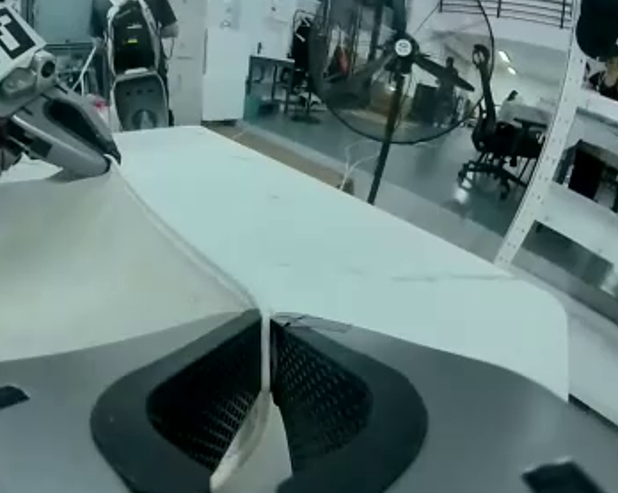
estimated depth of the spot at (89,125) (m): 0.199
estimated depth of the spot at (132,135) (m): 0.413
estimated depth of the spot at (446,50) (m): 0.850
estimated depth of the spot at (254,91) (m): 3.014
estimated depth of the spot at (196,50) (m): 2.041
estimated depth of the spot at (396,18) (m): 0.805
